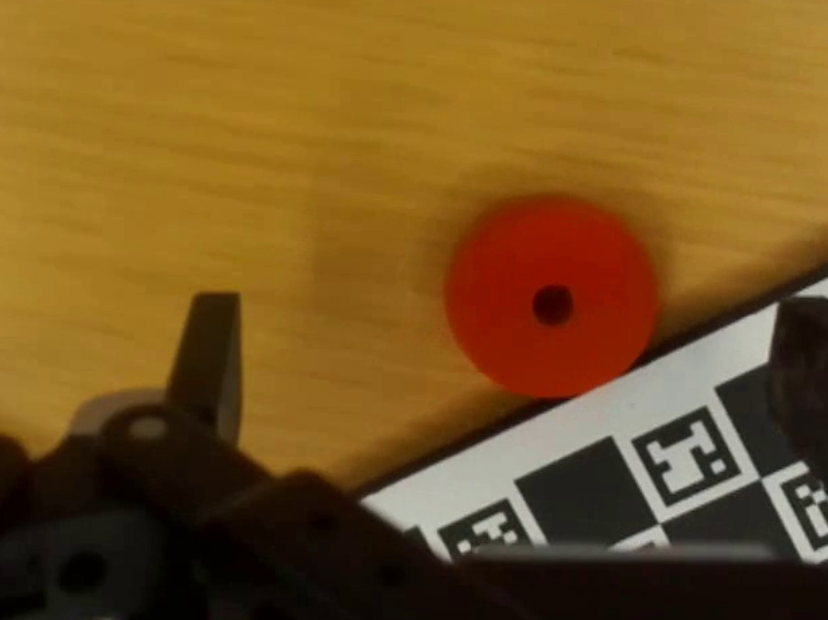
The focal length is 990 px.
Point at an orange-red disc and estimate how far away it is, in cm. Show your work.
Pixel: (546, 264)
Edge pixels: (476, 220), (624, 368)
Size in pixels = sqrt((624 - 476)^2 + (368 - 220)^2) = 209 px
Physical size ≈ 3.7 cm
Depth = focal length * physical size / size in pixels = 990 * 3.7 / 209 = 17.5 cm
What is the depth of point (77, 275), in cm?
18.4
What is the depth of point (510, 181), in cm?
17.7
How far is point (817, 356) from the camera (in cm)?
14.4
